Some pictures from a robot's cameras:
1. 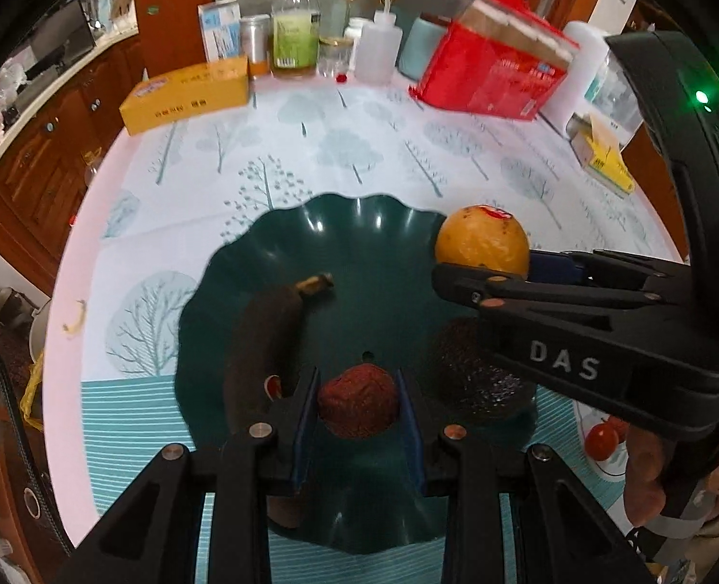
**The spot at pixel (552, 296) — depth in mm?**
80

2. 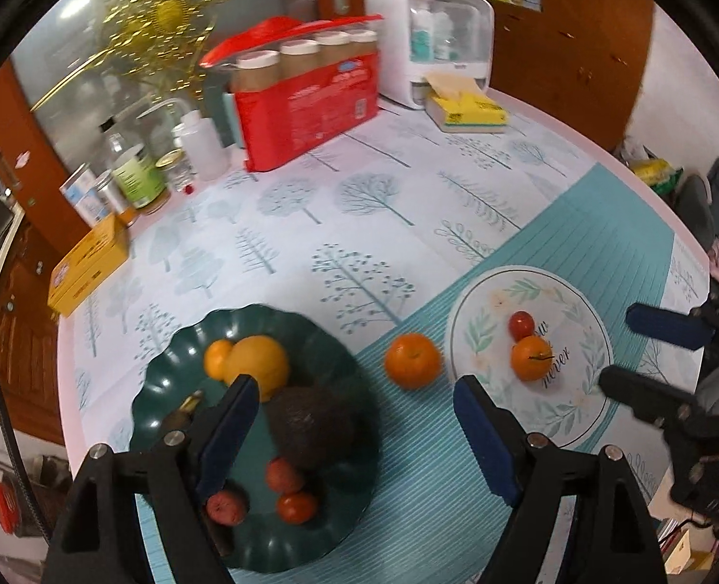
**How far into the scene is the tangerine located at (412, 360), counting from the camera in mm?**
218

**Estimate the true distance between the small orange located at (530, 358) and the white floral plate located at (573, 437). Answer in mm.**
99

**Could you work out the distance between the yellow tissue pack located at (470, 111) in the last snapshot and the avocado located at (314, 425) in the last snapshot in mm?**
525

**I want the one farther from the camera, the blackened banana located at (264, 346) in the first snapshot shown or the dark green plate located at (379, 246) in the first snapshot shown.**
dark green plate

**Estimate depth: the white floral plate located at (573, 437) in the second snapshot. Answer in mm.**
195

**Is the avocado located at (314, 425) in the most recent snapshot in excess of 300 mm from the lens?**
No.

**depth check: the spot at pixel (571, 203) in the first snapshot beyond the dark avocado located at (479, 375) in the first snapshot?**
Yes.

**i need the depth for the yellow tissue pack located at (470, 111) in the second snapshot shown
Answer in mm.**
424

